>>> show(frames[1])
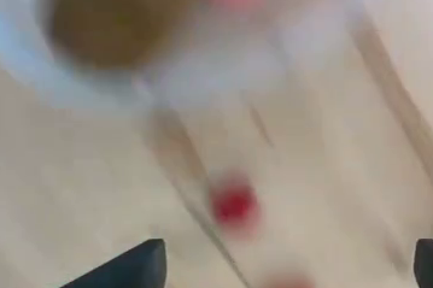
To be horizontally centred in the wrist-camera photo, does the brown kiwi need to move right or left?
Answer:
right
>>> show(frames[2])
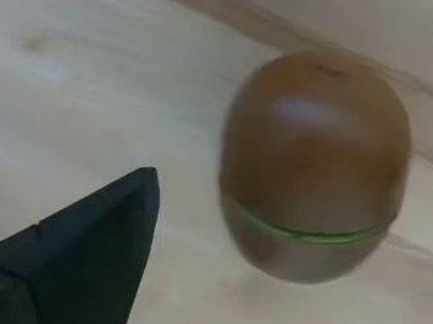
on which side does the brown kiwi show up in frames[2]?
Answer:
right
